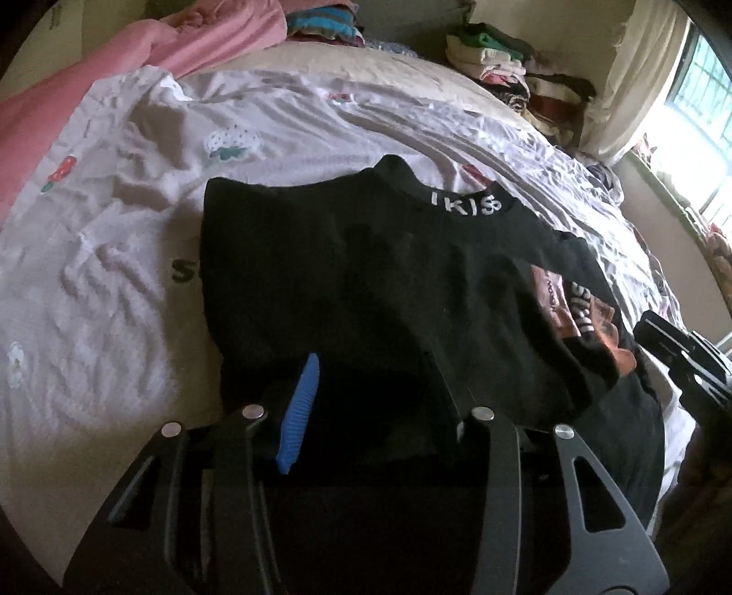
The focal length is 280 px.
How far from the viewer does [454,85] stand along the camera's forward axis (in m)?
0.86

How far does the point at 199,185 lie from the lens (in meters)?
0.18

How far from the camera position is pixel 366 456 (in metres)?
0.11

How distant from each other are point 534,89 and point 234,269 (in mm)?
1893

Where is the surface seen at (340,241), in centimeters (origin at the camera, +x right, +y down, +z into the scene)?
(-1.5, -2.9, 16.5)

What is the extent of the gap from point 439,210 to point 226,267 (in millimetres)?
170

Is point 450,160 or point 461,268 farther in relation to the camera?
point 450,160

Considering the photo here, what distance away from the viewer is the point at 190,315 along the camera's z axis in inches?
5.37

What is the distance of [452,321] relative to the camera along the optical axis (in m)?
0.16

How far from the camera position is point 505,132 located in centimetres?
49.5

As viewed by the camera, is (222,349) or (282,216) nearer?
(222,349)

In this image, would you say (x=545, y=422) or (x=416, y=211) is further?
(x=416, y=211)

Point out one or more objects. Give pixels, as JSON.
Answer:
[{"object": "flowered sheet", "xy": [114, 256]}]

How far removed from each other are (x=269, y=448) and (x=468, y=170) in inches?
14.37

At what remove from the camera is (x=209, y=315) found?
12.3cm

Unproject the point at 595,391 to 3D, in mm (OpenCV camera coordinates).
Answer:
(170, 73, 147)

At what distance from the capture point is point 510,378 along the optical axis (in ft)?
0.47

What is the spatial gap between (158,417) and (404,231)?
0.19 metres
